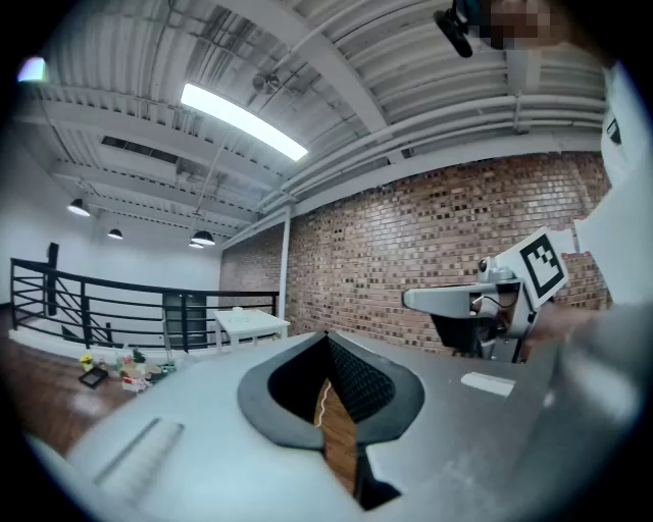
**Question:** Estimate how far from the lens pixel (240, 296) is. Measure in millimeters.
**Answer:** 2176 millimeters

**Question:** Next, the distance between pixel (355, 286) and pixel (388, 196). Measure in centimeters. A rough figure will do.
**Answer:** 116 centimeters

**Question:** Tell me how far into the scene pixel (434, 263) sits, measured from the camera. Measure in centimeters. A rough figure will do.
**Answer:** 129 centimeters

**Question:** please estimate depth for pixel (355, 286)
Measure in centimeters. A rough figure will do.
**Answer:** 183 centimeters

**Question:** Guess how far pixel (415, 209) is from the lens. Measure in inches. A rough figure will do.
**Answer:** 57 inches

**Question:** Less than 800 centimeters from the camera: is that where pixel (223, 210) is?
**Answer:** yes

